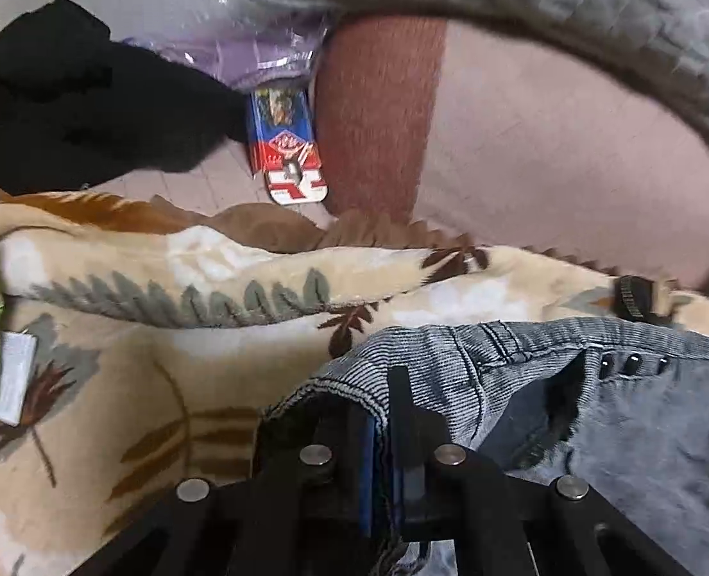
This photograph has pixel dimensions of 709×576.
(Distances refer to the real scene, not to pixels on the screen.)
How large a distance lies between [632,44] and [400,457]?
1.175 feet

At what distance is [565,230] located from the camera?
12.77 inches

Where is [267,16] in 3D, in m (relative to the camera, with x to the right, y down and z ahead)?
(-0.078, -0.231, 0.273)

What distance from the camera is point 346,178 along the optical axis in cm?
33.7

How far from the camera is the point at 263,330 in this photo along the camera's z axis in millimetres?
238

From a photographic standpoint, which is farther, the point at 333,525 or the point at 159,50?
the point at 159,50

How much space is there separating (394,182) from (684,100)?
30.5cm

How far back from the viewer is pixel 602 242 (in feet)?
1.073

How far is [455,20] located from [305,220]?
21.2cm

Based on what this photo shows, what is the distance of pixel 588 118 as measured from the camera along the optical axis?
0.924 feet

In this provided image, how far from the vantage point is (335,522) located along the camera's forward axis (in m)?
0.065

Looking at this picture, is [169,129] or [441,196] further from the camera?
[441,196]

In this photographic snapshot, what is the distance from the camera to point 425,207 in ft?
1.079

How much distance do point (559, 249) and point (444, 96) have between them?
0.177 meters

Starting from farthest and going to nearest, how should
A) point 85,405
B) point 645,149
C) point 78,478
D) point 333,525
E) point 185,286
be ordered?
point 645,149 > point 185,286 > point 85,405 > point 78,478 > point 333,525

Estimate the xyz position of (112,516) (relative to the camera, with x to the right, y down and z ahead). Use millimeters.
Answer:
(-122, 116, 146)

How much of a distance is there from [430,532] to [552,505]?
24 millimetres

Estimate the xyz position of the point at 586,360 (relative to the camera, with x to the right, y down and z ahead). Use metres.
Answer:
(0.088, 0.029, 0.131)

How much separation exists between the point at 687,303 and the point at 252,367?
425 millimetres

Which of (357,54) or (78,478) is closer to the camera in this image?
(78,478)

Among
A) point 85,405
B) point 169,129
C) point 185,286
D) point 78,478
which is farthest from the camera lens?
point 169,129

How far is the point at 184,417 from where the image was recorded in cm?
19.1

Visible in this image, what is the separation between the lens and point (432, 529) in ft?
0.214
